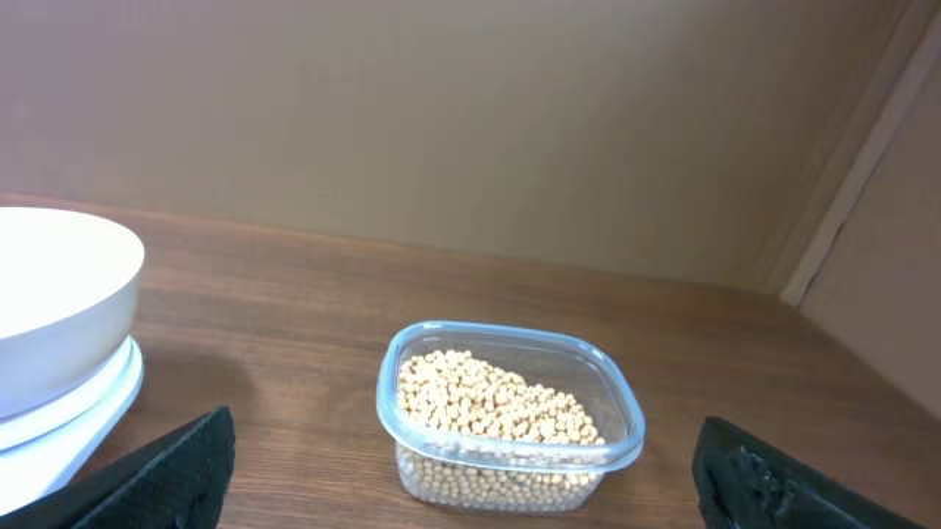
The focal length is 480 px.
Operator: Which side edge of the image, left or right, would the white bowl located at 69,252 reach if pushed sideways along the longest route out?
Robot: right
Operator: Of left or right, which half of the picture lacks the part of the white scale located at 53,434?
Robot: right
